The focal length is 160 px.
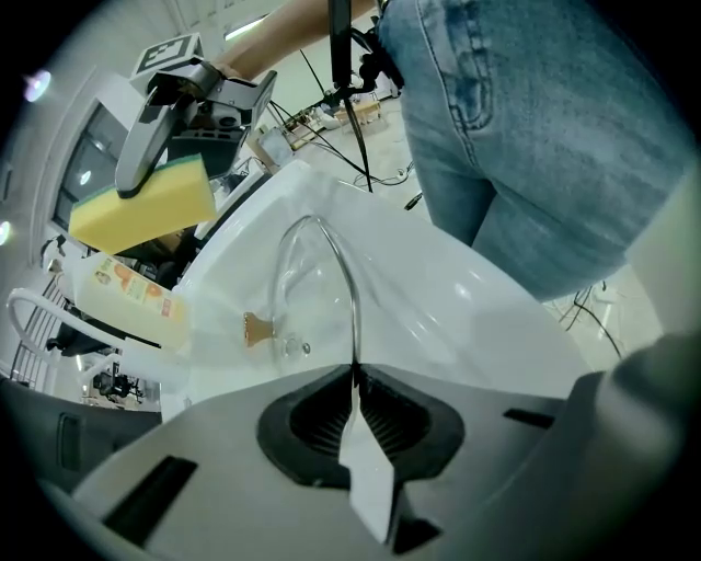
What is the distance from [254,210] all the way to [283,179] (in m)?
0.091

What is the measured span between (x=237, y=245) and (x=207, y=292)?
0.421 ft

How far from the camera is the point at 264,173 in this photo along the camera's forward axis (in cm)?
55.5

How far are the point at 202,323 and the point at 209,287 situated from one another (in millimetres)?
96

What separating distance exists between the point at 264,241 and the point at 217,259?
0.114 metres

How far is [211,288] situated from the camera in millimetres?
311

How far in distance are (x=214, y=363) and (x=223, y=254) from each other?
0.724 feet

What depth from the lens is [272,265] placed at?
1.178ft

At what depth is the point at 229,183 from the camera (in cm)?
74.0

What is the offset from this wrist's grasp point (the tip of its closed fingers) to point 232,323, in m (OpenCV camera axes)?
(-0.275, 0.042, 0.203)

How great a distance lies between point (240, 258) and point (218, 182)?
3.148 ft

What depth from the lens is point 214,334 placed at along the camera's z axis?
0.844 ft

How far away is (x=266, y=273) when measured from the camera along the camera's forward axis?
365mm

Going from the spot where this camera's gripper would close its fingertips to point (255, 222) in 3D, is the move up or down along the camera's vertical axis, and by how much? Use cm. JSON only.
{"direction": "up", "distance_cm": 17.5}

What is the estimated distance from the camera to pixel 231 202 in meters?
0.550

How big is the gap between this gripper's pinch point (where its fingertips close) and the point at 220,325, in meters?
0.335

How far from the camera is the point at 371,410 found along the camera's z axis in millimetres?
85

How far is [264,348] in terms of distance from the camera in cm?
31.9

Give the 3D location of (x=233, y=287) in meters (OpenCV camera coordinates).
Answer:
(-0.283, 0.016, 0.343)

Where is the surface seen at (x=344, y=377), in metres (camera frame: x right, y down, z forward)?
(-0.005, 0.057, 0.089)

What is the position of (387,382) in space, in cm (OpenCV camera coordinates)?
(1.7, 5.2, 7.5)
